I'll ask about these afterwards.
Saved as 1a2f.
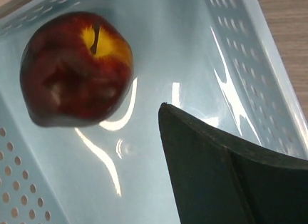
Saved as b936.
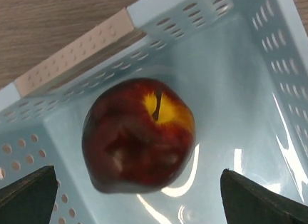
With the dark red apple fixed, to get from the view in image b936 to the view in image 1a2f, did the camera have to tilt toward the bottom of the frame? Yes.
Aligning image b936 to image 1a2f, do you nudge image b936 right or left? Left.
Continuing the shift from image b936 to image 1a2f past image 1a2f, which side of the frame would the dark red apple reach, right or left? Left.
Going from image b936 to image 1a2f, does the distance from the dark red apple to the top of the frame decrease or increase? Decrease.
